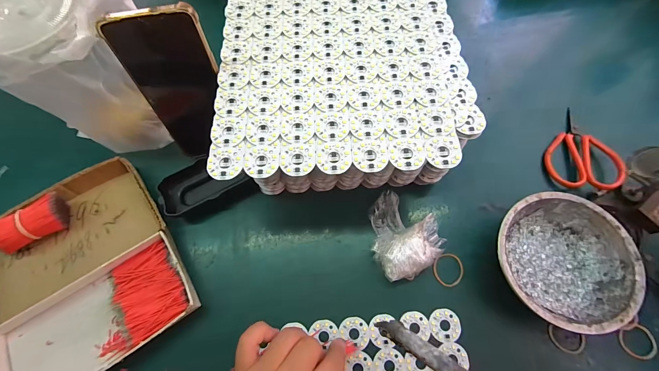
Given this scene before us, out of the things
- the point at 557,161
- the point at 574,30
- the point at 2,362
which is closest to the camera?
the point at 2,362

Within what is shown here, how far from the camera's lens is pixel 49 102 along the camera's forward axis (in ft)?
0.91

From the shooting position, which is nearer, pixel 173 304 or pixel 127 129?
pixel 173 304

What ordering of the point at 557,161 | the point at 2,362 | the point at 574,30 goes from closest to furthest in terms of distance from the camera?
the point at 2,362 → the point at 557,161 → the point at 574,30

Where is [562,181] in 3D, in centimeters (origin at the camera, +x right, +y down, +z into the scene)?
(27.5, -0.4, 34.6)

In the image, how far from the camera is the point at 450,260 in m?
0.32

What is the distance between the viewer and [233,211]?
363 mm

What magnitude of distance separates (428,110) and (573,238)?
0.22m

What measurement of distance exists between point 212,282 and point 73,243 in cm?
17.3

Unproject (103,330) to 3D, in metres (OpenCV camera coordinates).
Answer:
(-0.235, 0.151, 0.304)

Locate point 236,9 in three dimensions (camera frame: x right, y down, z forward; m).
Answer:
(-0.101, -0.190, 0.316)

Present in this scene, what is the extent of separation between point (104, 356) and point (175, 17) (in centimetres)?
61.2

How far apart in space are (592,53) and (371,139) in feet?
1.71

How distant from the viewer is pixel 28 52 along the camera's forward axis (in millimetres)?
236

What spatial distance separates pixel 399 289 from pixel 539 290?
0.473 feet

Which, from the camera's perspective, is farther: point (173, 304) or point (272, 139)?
point (173, 304)

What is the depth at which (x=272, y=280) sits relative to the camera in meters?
0.32

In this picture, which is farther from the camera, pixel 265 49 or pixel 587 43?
pixel 587 43

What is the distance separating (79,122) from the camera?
301 mm

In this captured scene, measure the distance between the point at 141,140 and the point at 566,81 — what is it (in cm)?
69.3

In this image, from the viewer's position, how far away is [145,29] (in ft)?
1.86

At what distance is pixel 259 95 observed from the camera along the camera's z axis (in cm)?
27.4

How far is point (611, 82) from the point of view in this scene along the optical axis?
501mm
